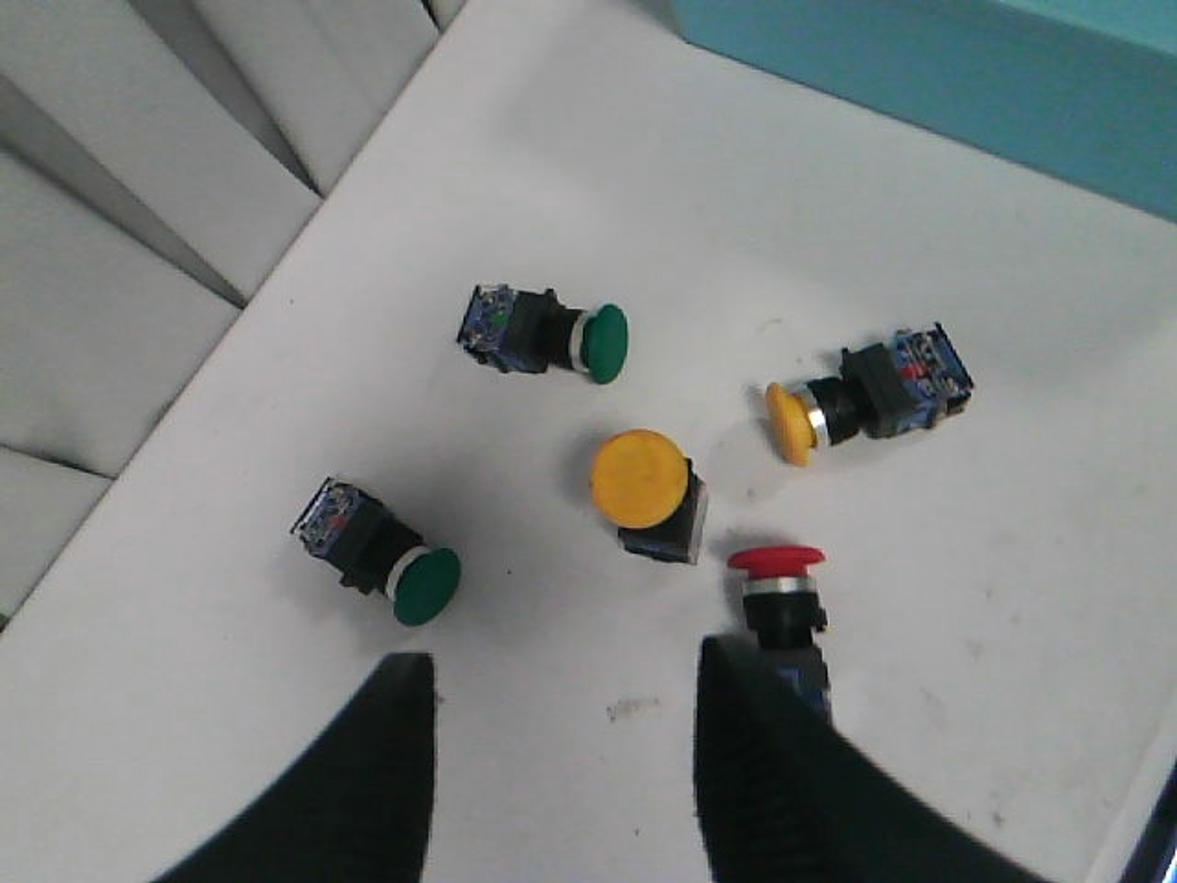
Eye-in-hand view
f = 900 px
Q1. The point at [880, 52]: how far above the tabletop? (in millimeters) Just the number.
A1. 46

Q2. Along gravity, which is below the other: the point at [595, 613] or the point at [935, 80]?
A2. point at [595, 613]

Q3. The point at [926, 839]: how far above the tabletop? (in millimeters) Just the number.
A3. 317

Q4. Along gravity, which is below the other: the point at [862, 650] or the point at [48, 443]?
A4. point at [862, 650]

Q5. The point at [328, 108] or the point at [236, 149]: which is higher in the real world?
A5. point at [236, 149]

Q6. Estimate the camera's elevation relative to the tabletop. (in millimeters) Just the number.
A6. 410

